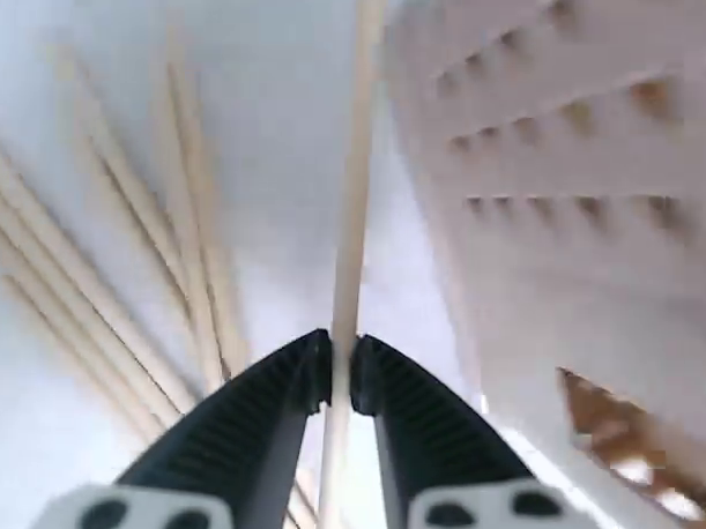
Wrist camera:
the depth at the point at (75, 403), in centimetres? Approximately 16.8 cm.
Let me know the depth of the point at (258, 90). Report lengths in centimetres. The depth is 14.2 cm.
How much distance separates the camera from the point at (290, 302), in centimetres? Close to 16.8 cm.
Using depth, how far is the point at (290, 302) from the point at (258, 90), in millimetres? Somewhere around 65 mm.
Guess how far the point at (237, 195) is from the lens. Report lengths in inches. Depth: 6.1 in.
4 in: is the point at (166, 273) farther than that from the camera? yes
